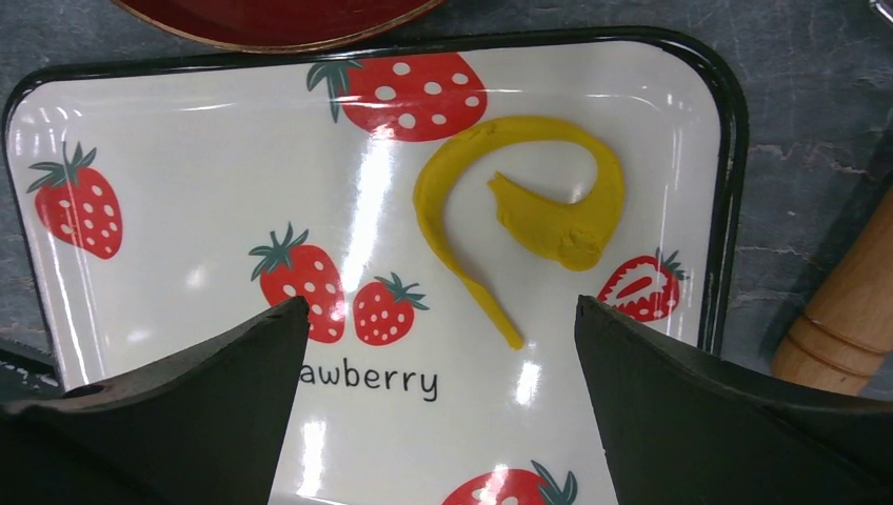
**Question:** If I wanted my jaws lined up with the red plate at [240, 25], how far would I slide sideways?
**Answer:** left: 9.3 centimetres

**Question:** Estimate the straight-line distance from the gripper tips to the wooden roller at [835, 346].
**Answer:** around 15.0 centimetres

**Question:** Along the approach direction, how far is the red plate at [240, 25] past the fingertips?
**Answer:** around 13.1 centimetres

